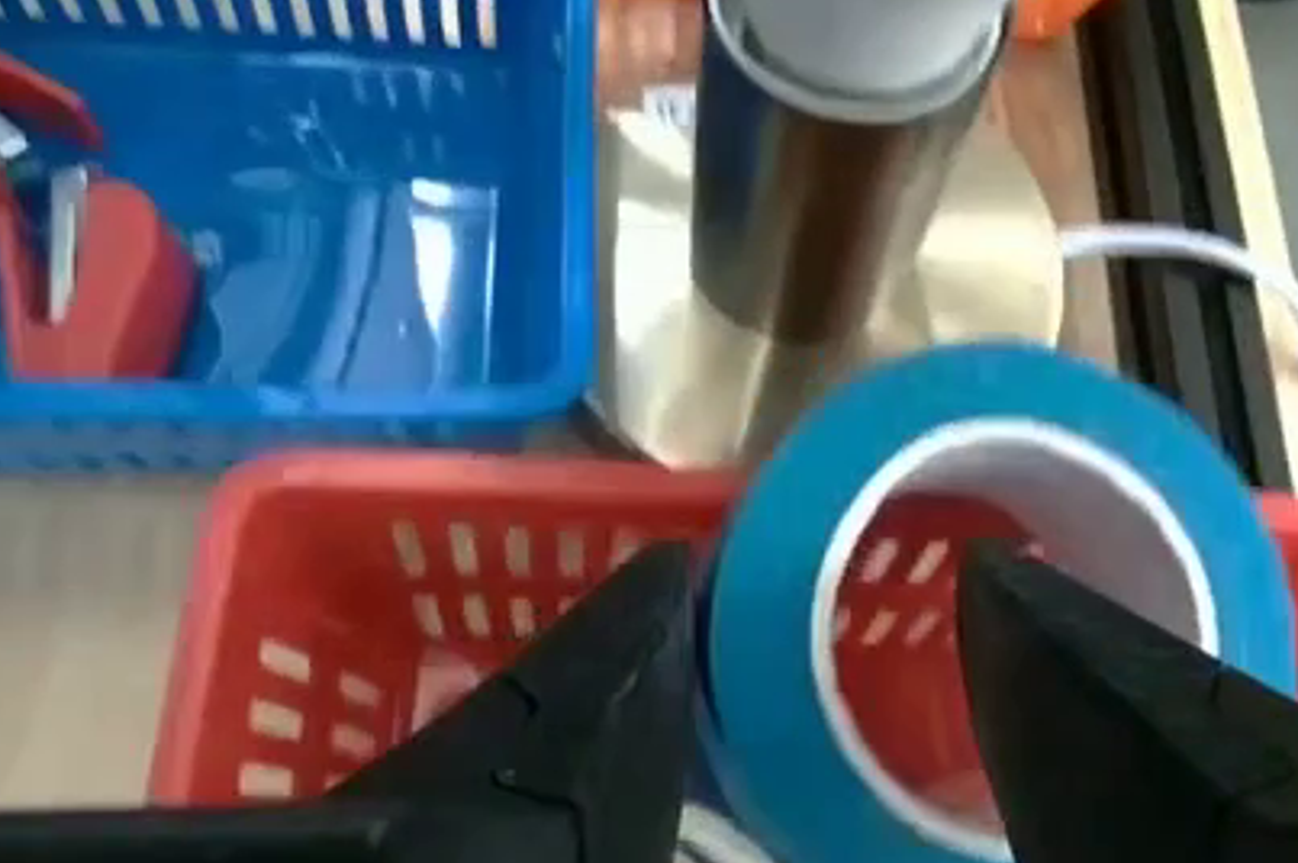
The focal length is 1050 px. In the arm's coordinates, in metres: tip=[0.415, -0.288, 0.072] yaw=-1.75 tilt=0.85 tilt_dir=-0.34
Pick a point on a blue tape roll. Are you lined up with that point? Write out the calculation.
Blue tape roll: pixel (996, 423)
Spot straight below the gripper: (842, 574)
Error right in the image: about 0.015 m
Error up in the image: about 0.014 m
Image right, in the arm's axes = (cos(yaw), sin(yaw)) = (cos(-1.75), sin(-1.75)) = (-0.178, -0.984)
Image up, in the arm's axes = (-sin(yaw), cos(yaw)) = (0.984, -0.178)
Move = error right * image right + error up * image up = 0.015 * (-0.178, -0.984) + 0.014 * (0.984, -0.178) = (0.011, -0.017) m
Goal = tip + move = (0.415, -0.288) + (0.011, -0.017) = (0.426, -0.305) m
Distance to move = sqrt(0.011^2 + (-0.017)^2) = 0.02025 m
Lined up (within 0.02 m)? 0.02025 >= 0.02, so no
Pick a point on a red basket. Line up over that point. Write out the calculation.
Red basket: pixel (394, 561)
Spot straight below the gripper: (842, 574)
Error right in the image: about -0.050 m
Error up in the image: about 0.009 m
Image right, in the arm's axes = (cos(yaw), sin(yaw)) = (cos(-1.75), sin(-1.75)) = (-0.178, -0.984)
Image up, in the arm's axes = (-sin(yaw), cos(yaw)) = (0.984, -0.178)
Move = error right * image right + error up * image up = -0.050 * (-0.178, -0.984) + 0.009 * (0.984, -0.178) = (0.018, 0.048) m
Goal = tip + move = (0.415, -0.288) + (0.018, 0.048) = (0.433, -0.240) m
Distance to move = sqrt(0.018^2 + 0.048^2) = 0.051 m
Already lined up (within 0.02 m)? 0.051 >= 0.02, so no
